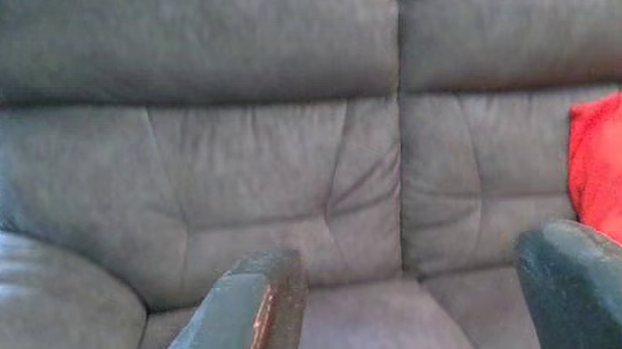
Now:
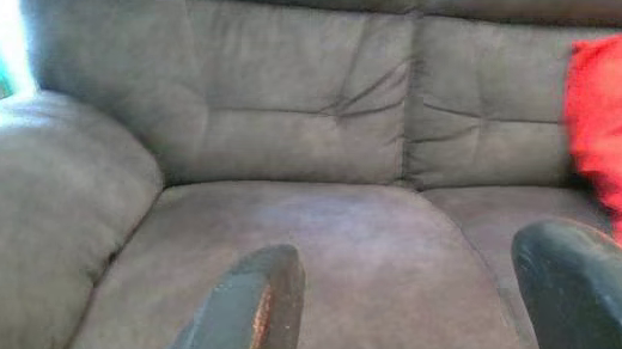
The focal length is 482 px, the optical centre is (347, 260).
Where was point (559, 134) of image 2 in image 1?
[566, 210]
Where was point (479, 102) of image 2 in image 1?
[477, 181]
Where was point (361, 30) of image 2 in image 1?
[343, 120]
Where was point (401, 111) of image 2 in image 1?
[395, 201]
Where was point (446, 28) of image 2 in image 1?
[434, 106]
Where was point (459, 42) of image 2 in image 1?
[450, 120]
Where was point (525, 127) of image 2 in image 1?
[529, 202]
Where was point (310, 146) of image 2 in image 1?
[301, 255]
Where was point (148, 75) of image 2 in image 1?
[116, 205]
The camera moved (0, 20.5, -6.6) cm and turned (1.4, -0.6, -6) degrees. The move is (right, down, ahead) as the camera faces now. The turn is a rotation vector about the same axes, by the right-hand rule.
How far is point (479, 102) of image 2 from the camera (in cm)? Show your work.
Match in image 1: (477, 181)
Lens distortion: small
Corrected for the turn = (477, 181) rotated by (-1.4, 0.6, 6) degrees = (489, 207)
Disparity in y = 207 - 102 = 105 px
Pixels from centre = 207 - 260 = -53 px
Depth = (focal length * move down - pixels from centre * move ahead) / disparity = (482 * 20.5 - (-53) * (-6.6)) / 105 = (9881 - 349.8) / 105 = 9531.2 / 105 = 90.8 cm
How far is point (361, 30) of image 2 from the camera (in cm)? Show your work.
Match in image 1: (343, 120)
Lens distortion: small
Corrected for the turn = (343, 120) rotated by (-1.4, 0.6, 6) degrees = (362, 133)
Disparity in y = 133 - 30 = 103 px
Pixels from centre = 133 - 260 = -127 px
Depth = (focal length * move down - pixels from centre * move ahead) / disparity = (482 * 20.5 - (-127) * (-6.6)) / 103 = (9881 - 838.2) / 103 = 9042.8 / 103 = 87.8 cm
